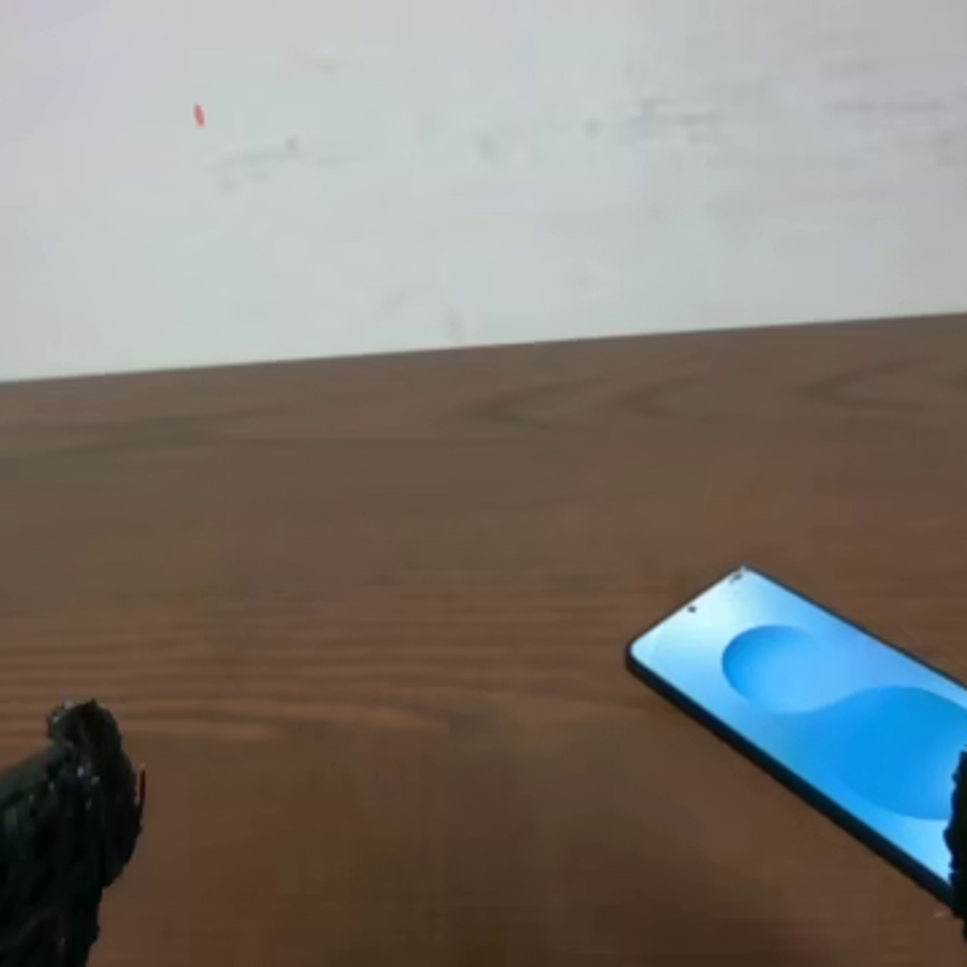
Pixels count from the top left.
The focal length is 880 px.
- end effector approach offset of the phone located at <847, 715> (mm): 165
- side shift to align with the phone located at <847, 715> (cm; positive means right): 10.7
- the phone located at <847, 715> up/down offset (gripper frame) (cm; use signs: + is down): 13.2
